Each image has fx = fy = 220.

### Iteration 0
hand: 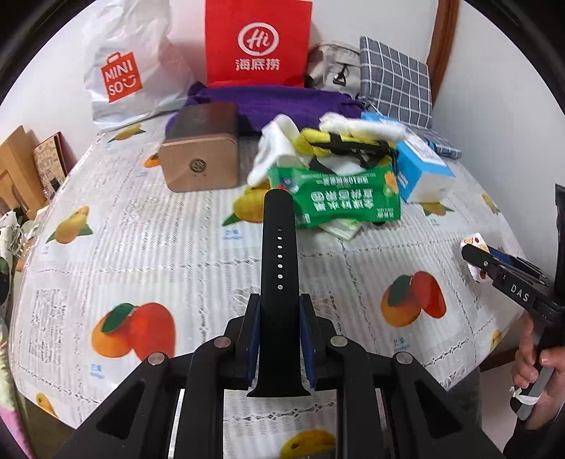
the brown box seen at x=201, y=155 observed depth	190 mm
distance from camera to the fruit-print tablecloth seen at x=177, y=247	178 mm

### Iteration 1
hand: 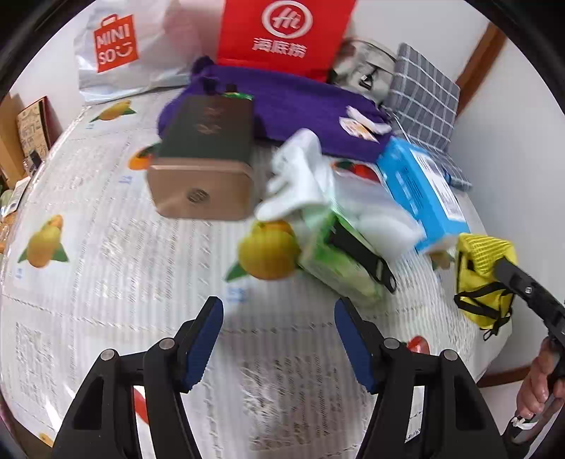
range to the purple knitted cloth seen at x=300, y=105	325 mm
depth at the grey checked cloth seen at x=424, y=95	311 mm
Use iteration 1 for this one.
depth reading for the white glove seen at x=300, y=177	156 mm
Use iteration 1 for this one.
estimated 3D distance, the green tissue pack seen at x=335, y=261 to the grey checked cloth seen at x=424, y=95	467 mm
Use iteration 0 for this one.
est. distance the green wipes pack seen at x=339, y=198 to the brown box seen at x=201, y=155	137 mm
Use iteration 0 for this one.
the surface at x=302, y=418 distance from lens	110 mm
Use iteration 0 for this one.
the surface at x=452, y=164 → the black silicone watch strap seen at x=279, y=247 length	523 mm
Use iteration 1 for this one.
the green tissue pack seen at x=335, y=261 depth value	162 mm
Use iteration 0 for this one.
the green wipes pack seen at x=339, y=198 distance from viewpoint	179 mm
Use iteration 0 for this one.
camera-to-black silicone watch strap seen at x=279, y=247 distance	125 mm
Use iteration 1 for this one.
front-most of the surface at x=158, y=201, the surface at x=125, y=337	the surface at x=125, y=337
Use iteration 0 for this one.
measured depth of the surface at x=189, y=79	346 mm
